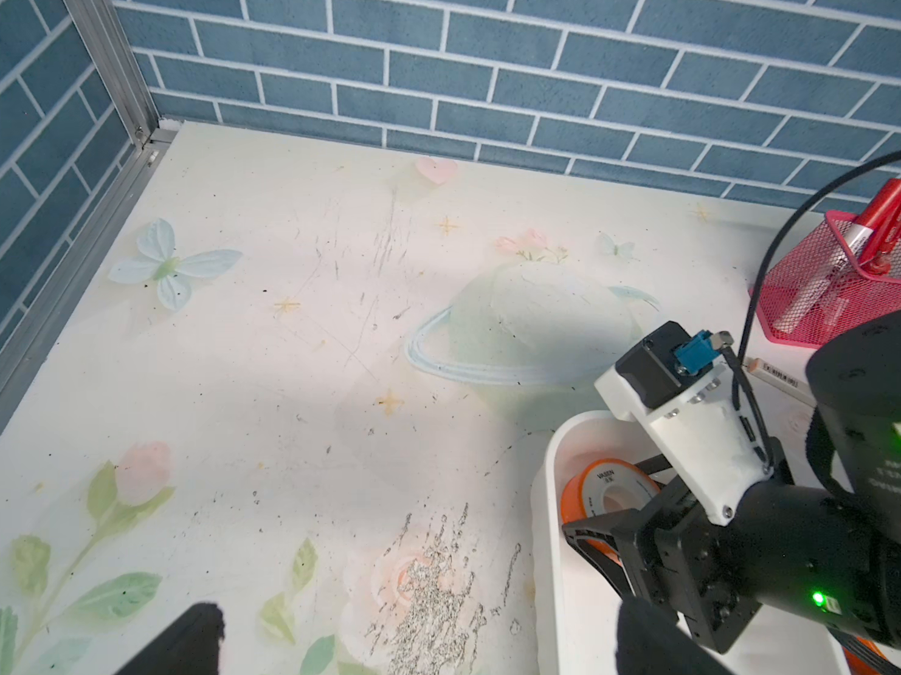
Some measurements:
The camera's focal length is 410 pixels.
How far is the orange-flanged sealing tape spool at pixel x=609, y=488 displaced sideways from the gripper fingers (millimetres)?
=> right: 137 millimetres
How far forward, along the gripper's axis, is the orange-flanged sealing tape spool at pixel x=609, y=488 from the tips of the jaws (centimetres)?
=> about 16.2 centimetres
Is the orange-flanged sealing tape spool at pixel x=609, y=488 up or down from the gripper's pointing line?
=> down
